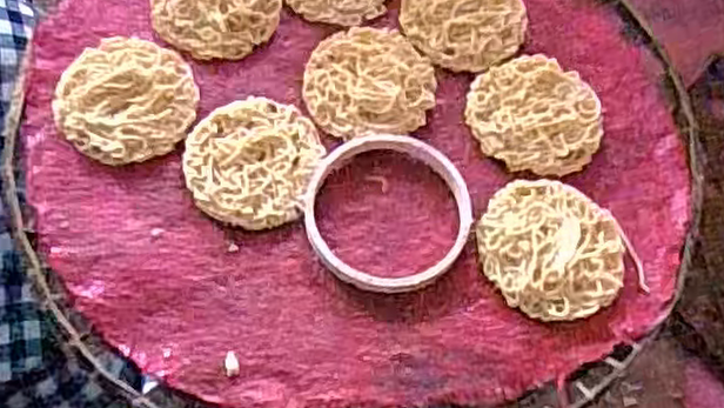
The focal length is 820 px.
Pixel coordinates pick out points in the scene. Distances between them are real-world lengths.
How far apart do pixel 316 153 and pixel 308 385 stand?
0.13 m

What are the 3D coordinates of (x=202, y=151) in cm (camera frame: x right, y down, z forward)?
(-8.7, -2.9, 44.2)

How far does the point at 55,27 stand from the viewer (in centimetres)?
46.7

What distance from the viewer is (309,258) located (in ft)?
1.40

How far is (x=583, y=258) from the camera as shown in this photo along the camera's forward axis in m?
0.42

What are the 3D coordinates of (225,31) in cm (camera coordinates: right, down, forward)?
(-8.2, -10.3, 48.0)

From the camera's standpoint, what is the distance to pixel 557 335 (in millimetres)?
415

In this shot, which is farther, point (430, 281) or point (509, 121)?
point (509, 121)

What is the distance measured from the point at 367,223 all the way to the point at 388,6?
153mm

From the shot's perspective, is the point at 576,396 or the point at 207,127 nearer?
the point at 576,396

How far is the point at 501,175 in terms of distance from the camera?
18.19 inches

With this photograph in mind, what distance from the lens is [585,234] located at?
432mm

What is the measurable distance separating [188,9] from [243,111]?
0.08 meters

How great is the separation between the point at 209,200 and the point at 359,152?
0.09 meters

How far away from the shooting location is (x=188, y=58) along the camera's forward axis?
47.4 cm

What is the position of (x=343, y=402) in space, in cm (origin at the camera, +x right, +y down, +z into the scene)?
(-0.9, 9.3, 39.1)

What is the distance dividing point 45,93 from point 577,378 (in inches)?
12.50

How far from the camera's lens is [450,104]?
47.5cm

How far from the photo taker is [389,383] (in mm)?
398

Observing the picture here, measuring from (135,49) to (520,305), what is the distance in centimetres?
25.5

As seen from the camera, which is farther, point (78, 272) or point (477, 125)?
point (477, 125)
